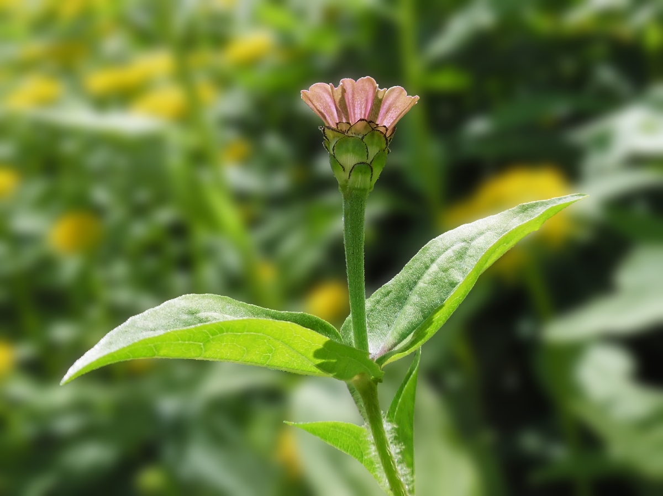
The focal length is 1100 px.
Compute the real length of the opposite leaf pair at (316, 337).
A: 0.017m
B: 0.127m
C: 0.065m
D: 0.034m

B

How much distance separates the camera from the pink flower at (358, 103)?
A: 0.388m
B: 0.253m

B

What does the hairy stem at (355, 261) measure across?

0.004m

